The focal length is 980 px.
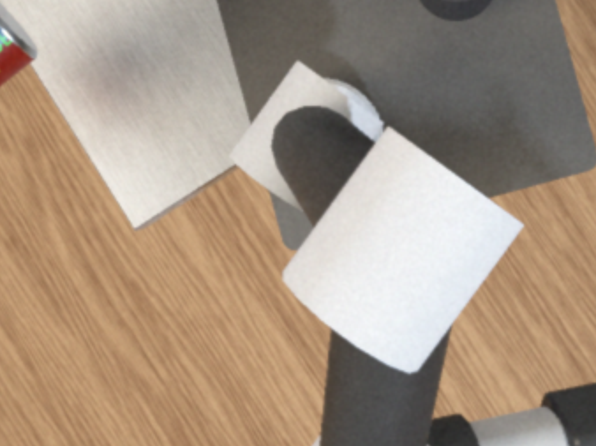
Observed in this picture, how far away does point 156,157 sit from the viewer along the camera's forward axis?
91.7 centimetres

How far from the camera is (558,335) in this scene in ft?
5.624

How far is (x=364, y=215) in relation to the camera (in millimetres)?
464

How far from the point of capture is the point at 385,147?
474mm

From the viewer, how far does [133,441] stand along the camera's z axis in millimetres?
1843

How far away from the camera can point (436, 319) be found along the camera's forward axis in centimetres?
47.1

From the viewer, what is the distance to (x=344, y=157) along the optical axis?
1.869 ft

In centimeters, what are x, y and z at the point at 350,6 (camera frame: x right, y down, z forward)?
(4.7, -19.6, 88.2)

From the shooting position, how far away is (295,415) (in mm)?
1794

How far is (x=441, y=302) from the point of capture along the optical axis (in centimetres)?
46.6
